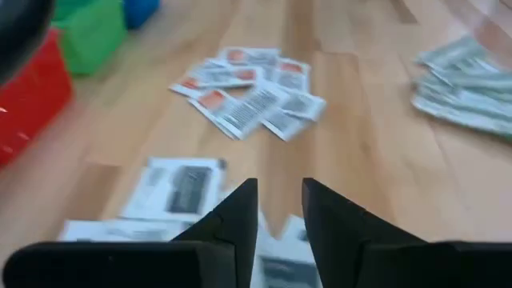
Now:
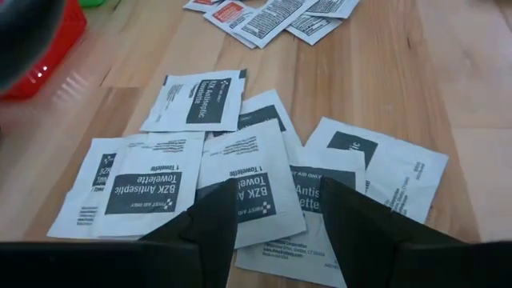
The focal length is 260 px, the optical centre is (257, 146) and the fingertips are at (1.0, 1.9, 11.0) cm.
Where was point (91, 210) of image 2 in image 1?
out of view
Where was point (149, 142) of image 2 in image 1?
[128, 230]
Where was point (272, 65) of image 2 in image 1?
[249, 157]
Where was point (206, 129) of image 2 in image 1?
[184, 219]
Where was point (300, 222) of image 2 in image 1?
out of view
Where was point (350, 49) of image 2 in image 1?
[317, 149]
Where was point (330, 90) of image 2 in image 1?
[299, 188]
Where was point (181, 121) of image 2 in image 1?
[160, 208]
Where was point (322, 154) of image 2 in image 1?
[293, 245]
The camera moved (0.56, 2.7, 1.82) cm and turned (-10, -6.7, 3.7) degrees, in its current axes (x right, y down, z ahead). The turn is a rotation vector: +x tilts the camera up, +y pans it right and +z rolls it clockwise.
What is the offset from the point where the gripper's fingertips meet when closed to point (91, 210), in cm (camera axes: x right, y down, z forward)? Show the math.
Same point in image 1: out of view, so can't triangulate
Depth by eye ≈ 12.6 cm
Right of the camera = (x − centre x) × depth ÷ focal length = (91 − 257) × 12.6 ÷ 260 = -8.0 cm
Down from the camera = (y − centre y) × depth ÷ focal length = (210 − 146) × 12.6 ÷ 260 = 3.1 cm
From the fingertips = (right, down, depth) − fingertips = (-8.0, 3.1, 12.6) − (1.0, 1.9, 11.0) = (-9.0, 1.2, 1.6) cm
Would the fingertips close on that exact spot? no
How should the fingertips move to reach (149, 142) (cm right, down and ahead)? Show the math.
Same point in image 1: (128, 230)
Lens distortion: small
With the camera's turn undone = (128, 230) rotated by (10, 6.7, -3.7) degrees = (172, 186)
Shift in y = 186 − 142 = 44 px
Pixels from centre = 186 − 146 = 40 px
Depth = (focal length × move down − pixels from centre × move ahead) ÷ shift = (260 × 2.7 − 40 × 1.82) ÷ 44 = (702 − 72.8) ÷ 44 = 629.2 ÷ 44 = 14.3 cm
Right of the camera = (x − centre x) × depth ÷ focal length = (149 − 257) × 14.3 ÷ 260 = -5.9 cm
Down from the camera = (y − centre y) × depth ÷ focal length = (142 − 146) × 14.3 ÷ 260 = -0.2 cm
From the fingertips = (right, down, depth) − fingertips = (-5.9, -0.2, 14.3) − (1.0, 1.9, 11.0) = (-6.9, -2.1, 3.3) cm
Would the fingertips close on that exact spot? no
